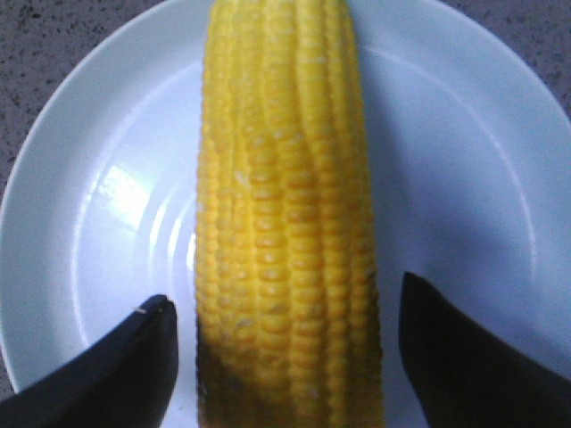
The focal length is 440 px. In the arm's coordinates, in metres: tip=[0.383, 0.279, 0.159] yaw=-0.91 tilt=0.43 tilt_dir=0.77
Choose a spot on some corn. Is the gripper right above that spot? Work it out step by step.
Corn: pixel (288, 309)
Where the gripper would land: (293, 324)
Gap right in the picture ≈ 0.000 m
Gap up in the picture ≈ 0.006 m
Picture right, in the arm's axes = (cos(yaw), sin(yaw)) = (cos(-0.91), sin(-0.91)) = (0.614, -0.790)
Picture up, in the arm's axes = (-sin(yaw), cos(yaw)) = (0.790, 0.614)
Move = gap right × picture right + gap up × picture up = 0.000 × (0.614, -0.790) + 0.006 × (0.790, 0.614) = (0.005, 0.004) m
Goal = tip + move = (0.383, 0.279) + (0.005, 0.004) = (0.388, 0.283) m
Length of the move = √(0.005² + 0.004²) = 0.006 m
Lined up (within 0.02 m)? 0.006 < 0.02, so yes
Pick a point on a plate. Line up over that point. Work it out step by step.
Plate: pixel (470, 135)
Where the gripper would land: (293, 324)
Gap right in the picture ≈ 0.059 m
Gap up in the picture ≈ 0.055 m
Picture right, in the arm's axes = (cos(yaw), sin(yaw)) = (cos(-0.91), sin(-0.91)) = (0.614, -0.790)
Picture up, in the arm's axes = (-sin(yaw), cos(yaw)) = (0.790, 0.614)
Move = gap right × picture right + gap up × picture up = 0.059 × (0.614, -0.790) + 0.055 × (0.790, 0.614) = (0.080, -0.013) m
Goal = tip + move = (0.383, 0.279) + (0.080, -0.013) = (0.463, 0.266) m
Length of the move = √(0.080² + (-0.013)²) = 0.081 m
Lined up before moving (within 0.02 m)? 0.081 ≥ 0.02, so no
